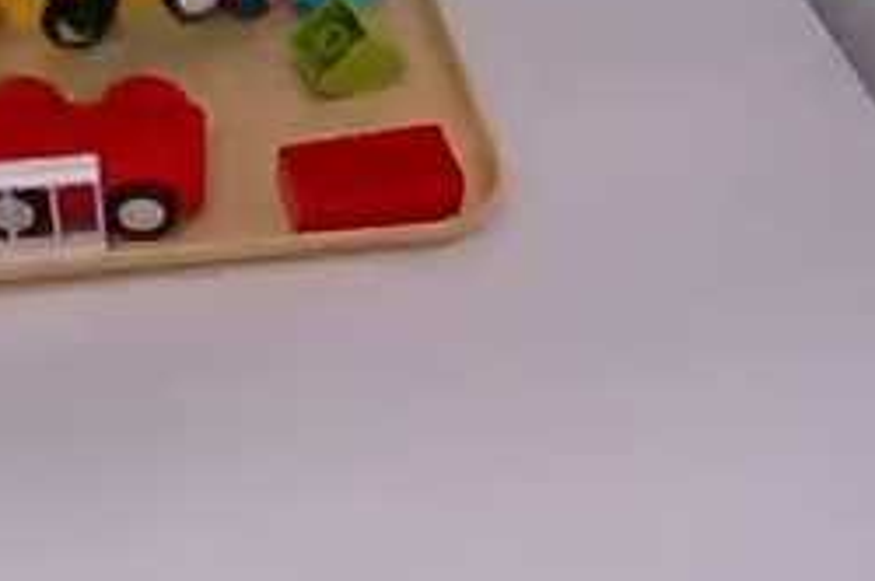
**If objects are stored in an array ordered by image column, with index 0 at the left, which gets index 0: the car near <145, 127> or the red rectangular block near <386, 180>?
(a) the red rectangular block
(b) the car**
b

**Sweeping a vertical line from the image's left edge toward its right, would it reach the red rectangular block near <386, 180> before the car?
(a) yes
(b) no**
b

